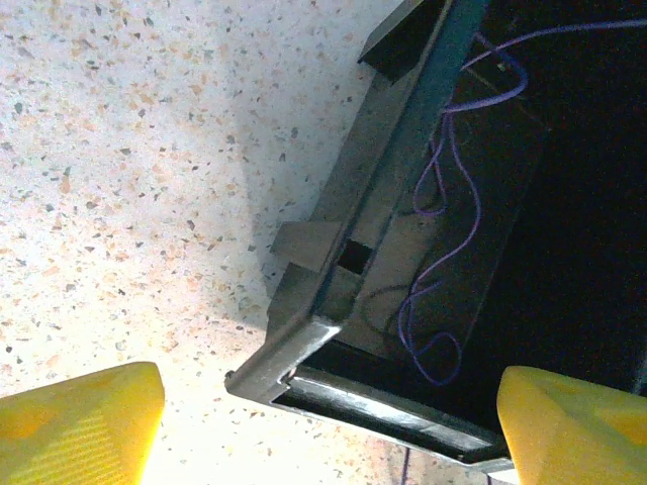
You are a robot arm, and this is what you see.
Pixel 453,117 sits nineteen centimetres from the camera.
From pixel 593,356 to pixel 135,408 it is fifteen centimetres.
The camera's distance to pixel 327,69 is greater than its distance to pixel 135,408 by nine centimetres.
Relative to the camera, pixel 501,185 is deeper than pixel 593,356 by five centimetres.
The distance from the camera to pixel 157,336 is fifteen centimetres.
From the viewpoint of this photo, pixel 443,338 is nineteen centimetres away.
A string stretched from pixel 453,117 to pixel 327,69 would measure seven centimetres.
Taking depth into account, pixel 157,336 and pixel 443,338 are thirteen centimetres apart.
